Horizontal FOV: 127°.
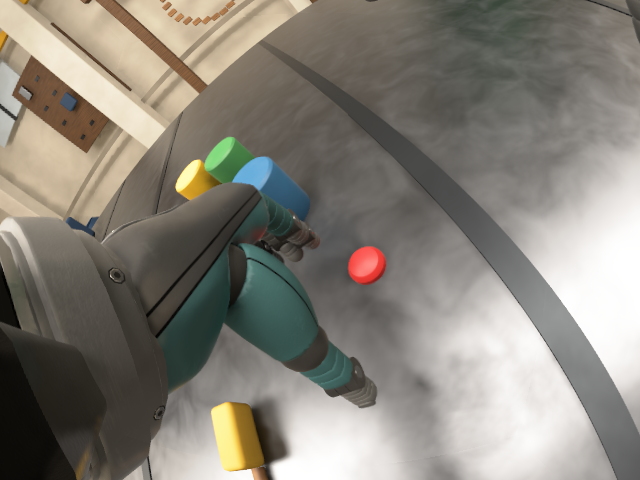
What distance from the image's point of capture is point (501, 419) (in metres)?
0.127

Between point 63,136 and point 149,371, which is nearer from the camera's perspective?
point 149,371

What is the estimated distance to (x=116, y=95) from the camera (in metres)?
2.422

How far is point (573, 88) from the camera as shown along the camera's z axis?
18.5 cm

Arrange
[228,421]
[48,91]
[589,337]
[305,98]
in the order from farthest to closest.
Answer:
[48,91]
[305,98]
[228,421]
[589,337]

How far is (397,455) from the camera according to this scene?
150mm

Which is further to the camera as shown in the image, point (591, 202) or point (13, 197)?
point (13, 197)

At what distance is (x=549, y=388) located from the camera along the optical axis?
0.119m

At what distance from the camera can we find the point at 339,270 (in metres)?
0.250

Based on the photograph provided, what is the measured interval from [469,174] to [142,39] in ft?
10.883

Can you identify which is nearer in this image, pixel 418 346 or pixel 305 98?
pixel 418 346

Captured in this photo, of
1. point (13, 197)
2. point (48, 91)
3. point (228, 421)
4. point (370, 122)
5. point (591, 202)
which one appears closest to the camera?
point (591, 202)

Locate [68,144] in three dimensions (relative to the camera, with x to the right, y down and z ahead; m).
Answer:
(-3.517, -1.336, 2.807)

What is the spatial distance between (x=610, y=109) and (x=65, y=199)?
533.8cm

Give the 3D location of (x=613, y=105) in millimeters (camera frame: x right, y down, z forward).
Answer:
(281, -129, 151)

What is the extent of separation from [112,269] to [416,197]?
23.5 centimetres

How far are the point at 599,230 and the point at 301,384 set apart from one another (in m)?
0.258

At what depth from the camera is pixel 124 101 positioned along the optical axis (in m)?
2.512

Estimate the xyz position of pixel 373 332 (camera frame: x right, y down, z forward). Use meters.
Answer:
(0.040, 0.069, 0.206)

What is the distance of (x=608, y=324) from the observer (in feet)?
0.362

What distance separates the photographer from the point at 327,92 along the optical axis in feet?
1.372

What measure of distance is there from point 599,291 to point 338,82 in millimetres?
444

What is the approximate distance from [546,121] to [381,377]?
264mm
